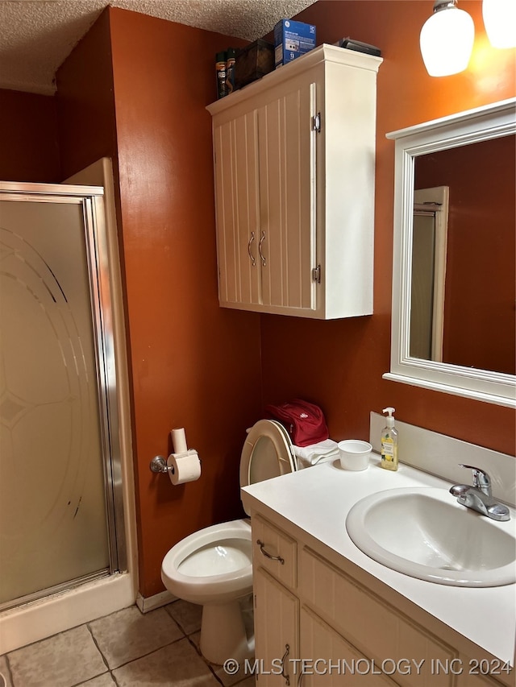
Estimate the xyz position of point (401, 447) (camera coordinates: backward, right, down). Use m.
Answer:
(-1.70, 0.48, 0.35)

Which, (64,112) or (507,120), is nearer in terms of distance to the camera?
(507,120)

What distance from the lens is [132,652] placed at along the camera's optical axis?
196 centimetres

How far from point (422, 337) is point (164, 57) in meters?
1.47

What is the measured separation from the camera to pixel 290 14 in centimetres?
196

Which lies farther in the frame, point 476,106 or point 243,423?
point 243,423

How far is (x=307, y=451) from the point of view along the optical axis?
6.16ft

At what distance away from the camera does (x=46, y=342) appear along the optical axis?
198cm

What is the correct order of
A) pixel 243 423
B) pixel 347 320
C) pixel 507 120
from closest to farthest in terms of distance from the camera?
pixel 507 120, pixel 347 320, pixel 243 423

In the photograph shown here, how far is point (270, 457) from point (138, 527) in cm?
70

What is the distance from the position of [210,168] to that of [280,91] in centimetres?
54

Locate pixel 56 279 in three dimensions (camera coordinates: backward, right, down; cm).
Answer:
(-198, -79, -25)

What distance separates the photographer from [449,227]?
149cm

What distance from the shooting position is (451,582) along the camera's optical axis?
1064 millimetres

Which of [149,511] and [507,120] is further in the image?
[149,511]

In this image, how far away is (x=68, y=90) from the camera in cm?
239

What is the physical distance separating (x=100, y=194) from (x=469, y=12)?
54.9 inches

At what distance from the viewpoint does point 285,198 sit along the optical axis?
1.75 meters

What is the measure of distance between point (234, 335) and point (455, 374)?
3.61 ft

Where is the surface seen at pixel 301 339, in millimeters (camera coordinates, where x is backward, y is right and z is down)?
(-2141, 187, -17)

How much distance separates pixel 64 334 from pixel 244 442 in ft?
2.92

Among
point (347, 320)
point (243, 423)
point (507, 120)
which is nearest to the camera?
point (507, 120)

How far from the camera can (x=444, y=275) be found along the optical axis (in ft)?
4.99
